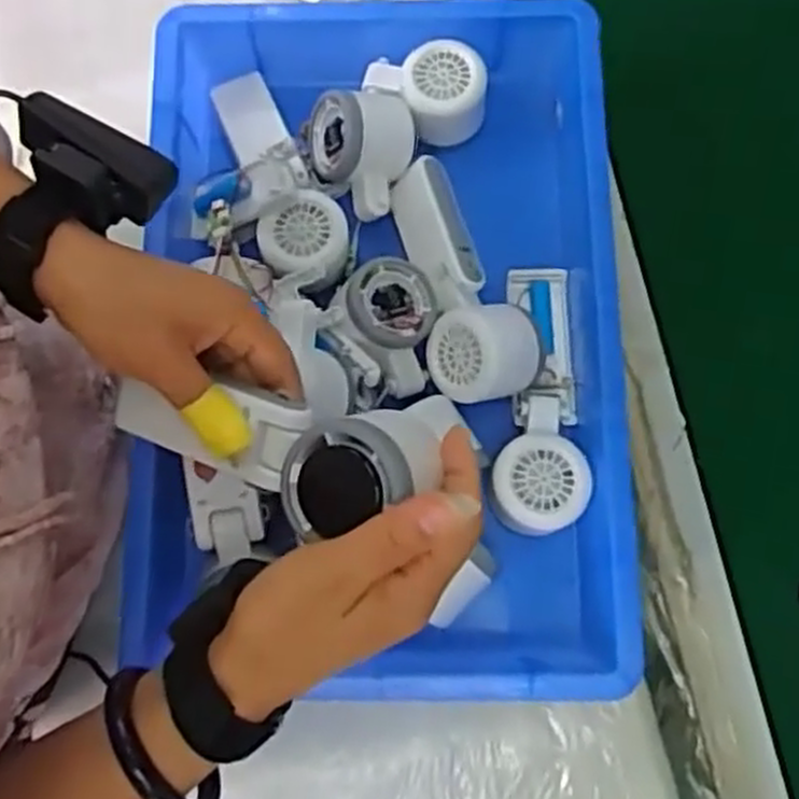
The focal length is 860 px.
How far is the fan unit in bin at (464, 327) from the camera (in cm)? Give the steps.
Edge pixels: (396, 184), (515, 396)
Actual size ≈ 15.6 cm
Size in pixels = √((515 − 396)² + (396 − 184)²) = 243 px
Depth = focal length × actual size ÷ size in pixels = 860 × 15.6 ÷ 243 = 55.2 cm
